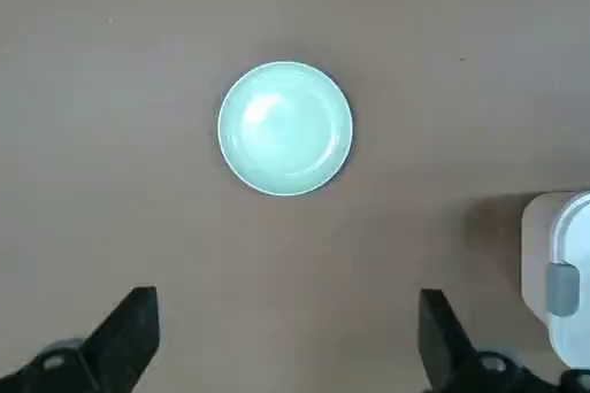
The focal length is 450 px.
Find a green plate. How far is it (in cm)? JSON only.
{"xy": [285, 122], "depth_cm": 68.2}
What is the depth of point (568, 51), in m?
0.692
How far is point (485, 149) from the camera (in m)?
0.698
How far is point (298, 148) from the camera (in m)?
0.684
